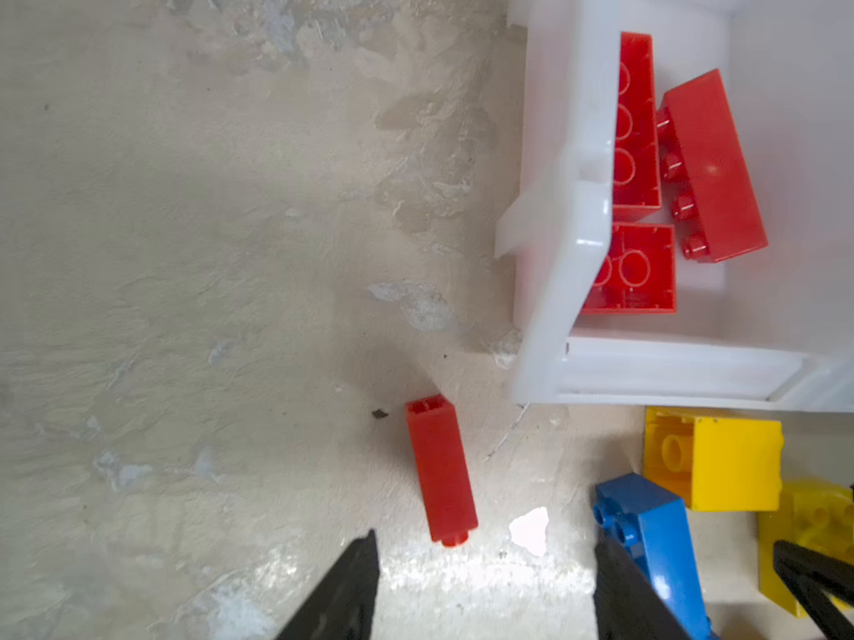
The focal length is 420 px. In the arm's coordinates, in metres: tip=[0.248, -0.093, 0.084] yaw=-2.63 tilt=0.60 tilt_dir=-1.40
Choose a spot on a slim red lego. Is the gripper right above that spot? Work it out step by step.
Slim red lego: pixel (439, 453)
Where the gripper would land: (456, 510)
Error right in the picture ≈ -0.006 m
Error up in the picture ≈ 0.016 m
Picture right, in the arm's axes = (cos(yaw), sin(yaw)) = (cos(-2.63), sin(-2.63)) = (-0.872, -0.490)
Picture up, in the arm's axes = (-sin(yaw), cos(yaw)) = (0.490, -0.872)
Move = error right * picture right + error up * picture up = -0.006 * (-0.872, -0.490) + 0.016 * (0.490, -0.872) = (0.013, -0.011) m
New position = tip + move = (0.248, -0.093) + (0.013, -0.011) = (0.261, -0.104) m
Distance to move = sqrt(0.013^2 + (-0.011)^2) = 0.017 m
Lined up (within 0.02 m)? 0.017 < 0.02, so yes
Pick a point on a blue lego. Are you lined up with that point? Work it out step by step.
Blue lego: pixel (641, 516)
Where the gripper would land: (456, 510)
Error right in the picture ≈ 0.066 m
Error up in the picture ≈ -0.007 m
Picture right, in the arm's axes = (cos(yaw), sin(yaw)) = (cos(-2.63), sin(-2.63)) = (-0.872, -0.490)
Picture up, in the arm's axes = (-sin(yaw), cos(yaw)) = (0.490, -0.872)
Move = error right * picture right + error up * picture up = 0.066 * (-0.872, -0.490) + (-0.007) * (0.490, -0.872) = (-0.061, -0.026) m
New position = tip + move = (0.248, -0.093) + (-0.061, -0.026) = (0.187, -0.119) m
Distance to move = sqrt((-0.061)^2 + (-0.026)^2) = 0.066 m
Lined up (within 0.02 m)? 0.066 >= 0.02, so no
